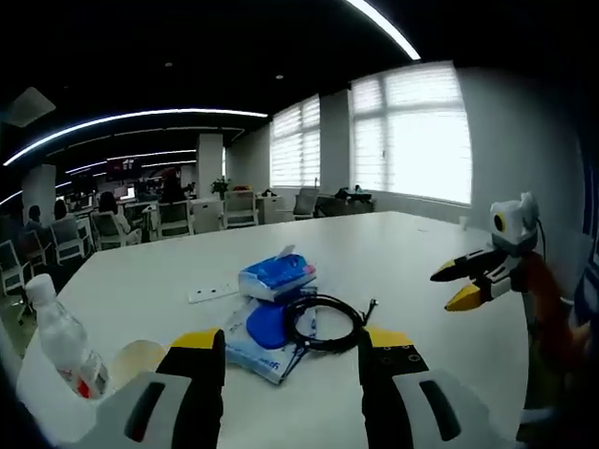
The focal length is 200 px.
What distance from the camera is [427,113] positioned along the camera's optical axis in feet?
5.671

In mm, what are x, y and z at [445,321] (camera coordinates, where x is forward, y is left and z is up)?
(276, -279, -177)

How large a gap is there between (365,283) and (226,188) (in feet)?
11.271

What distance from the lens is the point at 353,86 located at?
8.402 ft

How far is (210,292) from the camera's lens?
0.397 meters

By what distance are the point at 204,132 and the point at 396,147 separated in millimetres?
5396

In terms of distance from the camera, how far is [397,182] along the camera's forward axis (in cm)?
224.0

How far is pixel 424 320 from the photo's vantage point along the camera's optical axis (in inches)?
11.50

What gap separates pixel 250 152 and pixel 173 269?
227.68 inches

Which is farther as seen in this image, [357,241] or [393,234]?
[393,234]

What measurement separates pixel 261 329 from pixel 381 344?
24.2 cm

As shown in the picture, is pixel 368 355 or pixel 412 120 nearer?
pixel 368 355

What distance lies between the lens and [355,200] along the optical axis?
93.39 inches

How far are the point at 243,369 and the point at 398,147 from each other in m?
2.609

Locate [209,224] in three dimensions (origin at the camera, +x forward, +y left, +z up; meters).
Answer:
(2.871, 1.364, 0.006)

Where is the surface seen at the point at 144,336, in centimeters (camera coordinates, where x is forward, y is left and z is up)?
(22.4, 26.0, -18.2)

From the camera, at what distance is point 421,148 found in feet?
6.222

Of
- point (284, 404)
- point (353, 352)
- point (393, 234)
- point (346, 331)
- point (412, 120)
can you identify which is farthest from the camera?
point (412, 120)

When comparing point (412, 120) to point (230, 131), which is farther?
point (230, 131)

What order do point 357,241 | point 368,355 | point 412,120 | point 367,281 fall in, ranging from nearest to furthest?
point 368,355, point 367,281, point 357,241, point 412,120

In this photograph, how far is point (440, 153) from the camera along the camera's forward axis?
1705 millimetres

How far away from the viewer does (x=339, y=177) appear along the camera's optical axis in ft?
10.066

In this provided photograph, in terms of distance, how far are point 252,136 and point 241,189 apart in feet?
10.436
